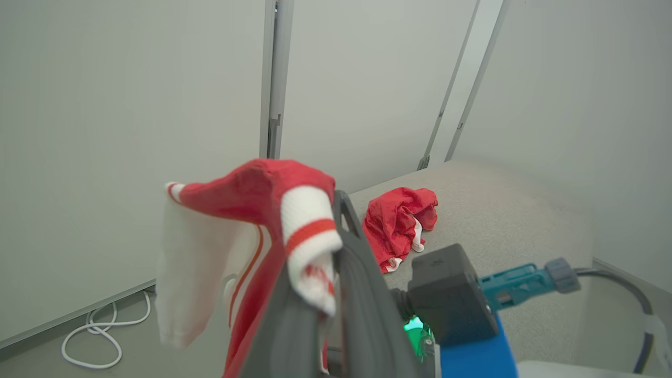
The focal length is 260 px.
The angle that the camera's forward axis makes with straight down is 60°.
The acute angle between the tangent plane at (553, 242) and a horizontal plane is 0°.
